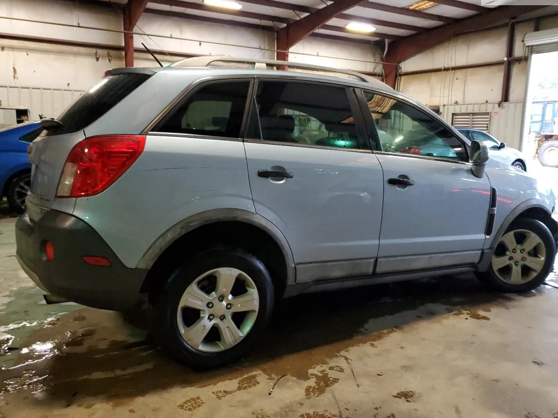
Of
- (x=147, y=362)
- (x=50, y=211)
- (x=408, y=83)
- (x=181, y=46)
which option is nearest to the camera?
(x=50, y=211)

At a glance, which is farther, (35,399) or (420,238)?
(420,238)

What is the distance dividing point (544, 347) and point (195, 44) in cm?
1151

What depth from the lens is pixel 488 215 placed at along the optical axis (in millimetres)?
3138

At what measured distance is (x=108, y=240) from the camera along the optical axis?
1948mm

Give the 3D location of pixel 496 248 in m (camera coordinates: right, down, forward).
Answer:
(1.75, 0.32, 3.36)

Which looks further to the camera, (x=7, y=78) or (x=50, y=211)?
(x=7, y=78)

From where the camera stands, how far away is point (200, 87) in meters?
2.22

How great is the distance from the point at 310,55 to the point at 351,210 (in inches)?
491

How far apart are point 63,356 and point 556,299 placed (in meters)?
3.69

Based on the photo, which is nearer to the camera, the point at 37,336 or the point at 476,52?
the point at 37,336

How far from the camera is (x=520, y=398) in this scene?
2.10m

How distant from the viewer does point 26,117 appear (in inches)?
350

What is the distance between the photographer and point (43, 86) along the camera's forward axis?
1033 cm

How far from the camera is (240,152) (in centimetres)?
222

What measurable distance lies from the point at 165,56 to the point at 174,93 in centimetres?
1039

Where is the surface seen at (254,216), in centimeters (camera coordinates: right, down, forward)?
(-13, 4, 224)

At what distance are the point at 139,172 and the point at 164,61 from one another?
1051 cm

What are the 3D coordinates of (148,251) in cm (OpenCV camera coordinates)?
(-62, 20, 203)

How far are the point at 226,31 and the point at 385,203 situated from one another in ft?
36.9

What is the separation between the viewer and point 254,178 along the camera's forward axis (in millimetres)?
2240

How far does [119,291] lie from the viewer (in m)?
2.03

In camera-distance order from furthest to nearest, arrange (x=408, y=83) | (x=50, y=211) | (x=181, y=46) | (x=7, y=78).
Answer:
1. (x=408, y=83)
2. (x=181, y=46)
3. (x=7, y=78)
4. (x=50, y=211)
